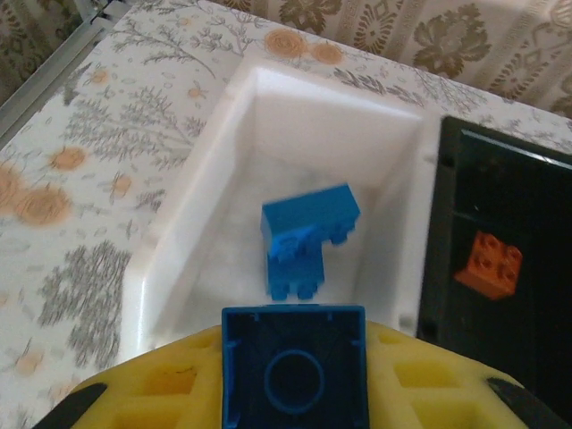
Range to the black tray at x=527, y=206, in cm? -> 22.8 cm
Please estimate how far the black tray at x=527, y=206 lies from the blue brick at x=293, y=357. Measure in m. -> 0.226 m
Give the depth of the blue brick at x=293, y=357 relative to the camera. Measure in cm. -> 7.0 cm
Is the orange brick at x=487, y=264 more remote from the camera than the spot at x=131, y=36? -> no
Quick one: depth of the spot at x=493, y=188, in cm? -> 22.4 cm
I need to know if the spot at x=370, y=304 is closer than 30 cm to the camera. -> yes
